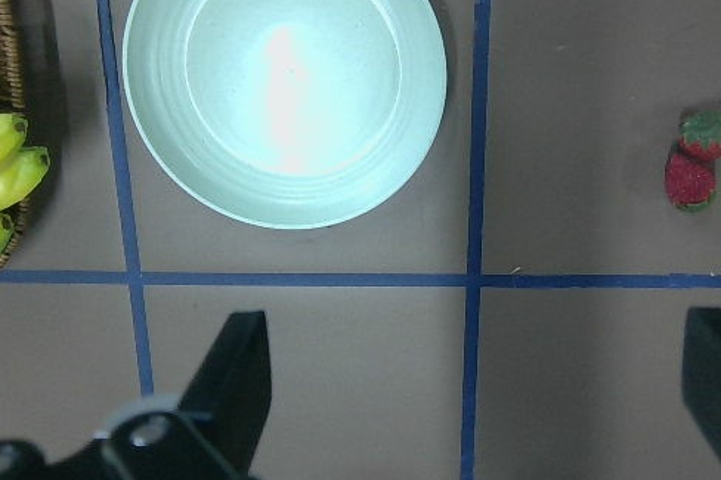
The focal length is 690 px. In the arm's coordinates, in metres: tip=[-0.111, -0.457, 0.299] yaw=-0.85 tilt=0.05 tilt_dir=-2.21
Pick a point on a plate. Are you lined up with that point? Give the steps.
Plate: pixel (284, 62)
Where the gripper would land: (448, 97)
Offset right in the picture ~ -0.103 m
Offset up in the picture ~ 0.025 m
Picture right, in the arm's axes = (cos(yaw), sin(yaw)) = (cos(-0.85), sin(-0.85)) = (0.660, -0.751)
Picture up, in the arm's axes = (-sin(yaw), cos(yaw)) = (0.751, 0.660)
Move = offset right * picture right + offset up * picture up = -0.103 * (0.660, -0.751) + 0.025 * (0.751, 0.660) = (-0.049, 0.094) m
New position = tip + move = (-0.111, -0.457) + (-0.049, 0.094) = (-0.160, -0.363) m
Length of the move = sqrt((-0.049)**2 + 0.094**2) = 0.106 m
Lined up (within 0.02 m)? 0.106 >= 0.02, so no
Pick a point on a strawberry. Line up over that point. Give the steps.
Strawberry: pixel (704, 132)
Where the gripper would land: (448, 97)
Offset right in the picture ~ 0.159 m
Offset up in the picture ~ -0.022 m
Picture right, in the arm's axes = (cos(yaw), sin(yaw)) = (cos(-0.85), sin(-0.85)) = (0.660, -0.751)
Picture up, in the arm's axes = (-sin(yaw), cos(yaw)) = (0.751, 0.660)
Move = offset right * picture right + offset up * picture up = 0.159 * (0.660, -0.751) + (-0.022) * (0.751, 0.660) = (0.088, -0.134) m
New position = tip + move = (-0.111, -0.457) + (0.088, -0.134) = (-0.023, -0.591) m
Length of the move = sqrt(0.088**2 + (-0.134)**2) = 0.160 m
Lined up before moving (within 0.02 m)? 0.160 >= 0.02, so no
